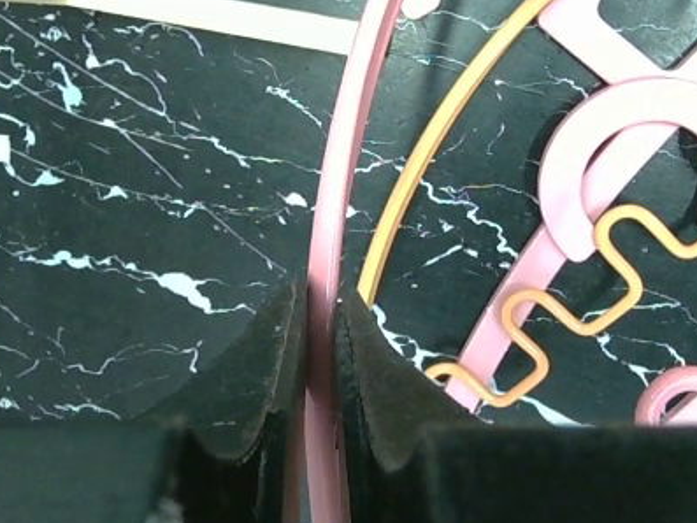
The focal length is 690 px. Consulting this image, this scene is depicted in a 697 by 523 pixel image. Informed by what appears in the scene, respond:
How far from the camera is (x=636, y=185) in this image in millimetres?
265

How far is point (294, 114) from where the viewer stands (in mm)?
281

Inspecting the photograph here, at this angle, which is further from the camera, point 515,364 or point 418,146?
point 515,364

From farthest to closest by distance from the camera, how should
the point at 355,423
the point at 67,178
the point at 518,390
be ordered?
1. the point at 67,178
2. the point at 518,390
3. the point at 355,423

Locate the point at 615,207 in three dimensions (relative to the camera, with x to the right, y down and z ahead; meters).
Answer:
(0.104, -0.021, 0.269)

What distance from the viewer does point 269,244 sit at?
301 millimetres

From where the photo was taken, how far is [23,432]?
34mm

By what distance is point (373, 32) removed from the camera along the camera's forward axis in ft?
0.388

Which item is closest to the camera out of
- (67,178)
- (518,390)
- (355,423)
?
(355,423)

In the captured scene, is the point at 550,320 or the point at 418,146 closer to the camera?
the point at 418,146

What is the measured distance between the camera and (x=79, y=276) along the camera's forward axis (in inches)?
12.68

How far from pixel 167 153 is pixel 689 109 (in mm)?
206

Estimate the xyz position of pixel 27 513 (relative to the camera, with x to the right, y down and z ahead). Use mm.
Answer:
(-15, 12, 32)

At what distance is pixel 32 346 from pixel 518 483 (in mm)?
349

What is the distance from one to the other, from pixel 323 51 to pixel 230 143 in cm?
5.5

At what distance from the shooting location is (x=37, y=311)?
0.332 metres

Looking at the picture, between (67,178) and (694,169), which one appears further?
(67,178)

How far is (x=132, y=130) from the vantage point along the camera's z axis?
29.4 centimetres

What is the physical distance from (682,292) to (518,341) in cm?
6.8

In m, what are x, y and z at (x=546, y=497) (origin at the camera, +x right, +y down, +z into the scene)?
(0.009, 0.011, 0.033)

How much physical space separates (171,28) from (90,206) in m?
0.090

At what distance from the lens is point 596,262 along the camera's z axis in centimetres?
28.0

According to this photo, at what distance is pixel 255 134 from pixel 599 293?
15.6cm
